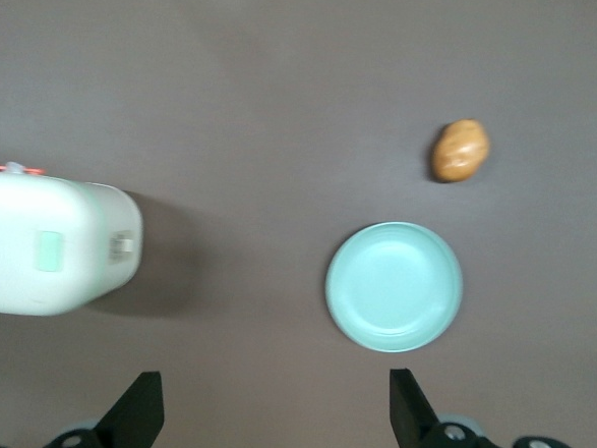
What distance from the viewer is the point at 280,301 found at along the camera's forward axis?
61.5cm

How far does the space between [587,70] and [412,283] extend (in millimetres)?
416

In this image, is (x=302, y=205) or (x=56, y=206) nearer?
(x=56, y=206)

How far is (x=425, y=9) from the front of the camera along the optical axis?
588mm

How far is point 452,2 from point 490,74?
0.123 metres

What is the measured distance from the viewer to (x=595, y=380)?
1.982ft

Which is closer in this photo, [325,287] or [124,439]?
[124,439]

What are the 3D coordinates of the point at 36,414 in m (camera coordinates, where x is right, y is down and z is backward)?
(-0.429, 0.313, -0.636)

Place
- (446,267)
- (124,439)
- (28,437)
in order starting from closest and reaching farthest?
(124,439) → (446,267) → (28,437)

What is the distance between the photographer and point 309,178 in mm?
606

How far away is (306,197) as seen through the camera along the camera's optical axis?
0.607m

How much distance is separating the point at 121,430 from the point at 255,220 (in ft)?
1.668

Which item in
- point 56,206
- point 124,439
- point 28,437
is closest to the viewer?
point 124,439

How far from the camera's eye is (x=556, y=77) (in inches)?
23.08

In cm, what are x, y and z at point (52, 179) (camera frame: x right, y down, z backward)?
(-28.0, -5.0, -44.8)

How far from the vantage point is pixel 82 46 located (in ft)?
1.994

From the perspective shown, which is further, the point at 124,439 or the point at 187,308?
the point at 187,308

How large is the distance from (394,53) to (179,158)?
0.364 metres

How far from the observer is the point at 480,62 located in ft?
1.933

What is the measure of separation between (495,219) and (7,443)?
0.865 m

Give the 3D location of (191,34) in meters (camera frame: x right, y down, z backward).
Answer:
(-0.162, -0.289, -0.602)

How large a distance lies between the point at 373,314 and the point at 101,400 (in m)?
0.463

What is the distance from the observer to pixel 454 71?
1.939 feet
